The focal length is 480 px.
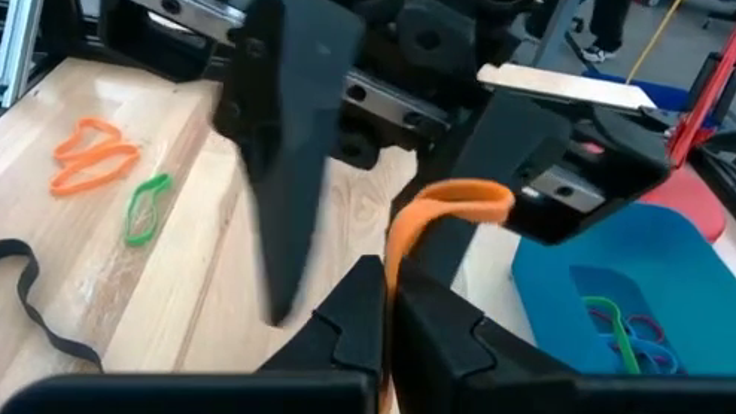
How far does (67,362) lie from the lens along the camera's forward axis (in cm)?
26.9

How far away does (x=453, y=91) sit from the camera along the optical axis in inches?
6.22

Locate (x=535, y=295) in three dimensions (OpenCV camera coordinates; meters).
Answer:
(0.117, 0.062, 0.353)

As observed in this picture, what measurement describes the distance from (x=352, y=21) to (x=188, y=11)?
50 millimetres

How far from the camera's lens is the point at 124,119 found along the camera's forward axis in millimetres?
440

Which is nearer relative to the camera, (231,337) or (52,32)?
(231,337)

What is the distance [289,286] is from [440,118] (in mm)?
82

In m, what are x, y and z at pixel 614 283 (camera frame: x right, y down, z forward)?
(0.200, 0.062, 0.410)

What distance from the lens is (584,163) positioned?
171mm

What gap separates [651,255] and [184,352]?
0.360 metres

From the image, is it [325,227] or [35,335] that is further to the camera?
[325,227]

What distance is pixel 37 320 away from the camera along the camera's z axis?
0.913ft

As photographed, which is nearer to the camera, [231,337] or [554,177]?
[554,177]

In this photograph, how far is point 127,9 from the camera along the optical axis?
0.142 meters

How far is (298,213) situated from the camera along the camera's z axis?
0.365 feet

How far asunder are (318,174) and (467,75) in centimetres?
6.7

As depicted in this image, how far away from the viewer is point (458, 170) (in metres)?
0.136
